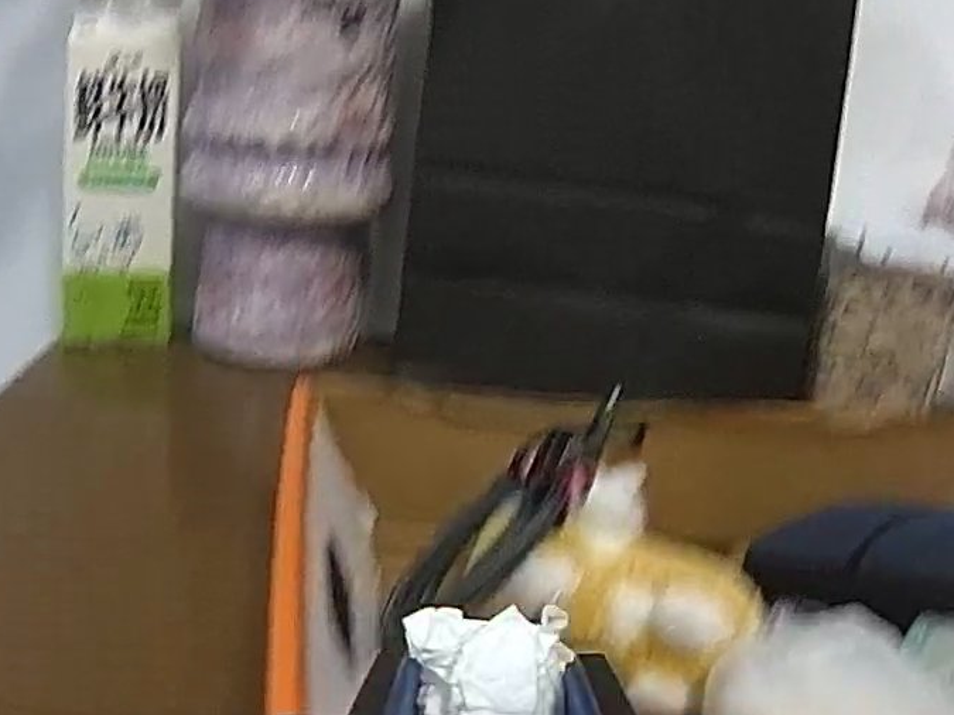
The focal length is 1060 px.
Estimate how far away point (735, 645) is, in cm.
32.0
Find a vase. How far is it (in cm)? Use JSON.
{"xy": [287, 126], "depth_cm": 58.6}
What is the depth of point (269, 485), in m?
0.489
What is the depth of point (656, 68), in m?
0.594
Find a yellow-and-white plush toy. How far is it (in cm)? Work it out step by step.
Location: (656, 605)
Endpoints: (563, 524), (721, 656)
Apparent span = √((721 − 563)² + (656 − 524)²) = 206 px
Physical span ≈ 6.8 cm
Distance from the camera = focal length × physical span ÷ apparent span = 1060 × 6.8 ÷ 206 = 35.0 cm
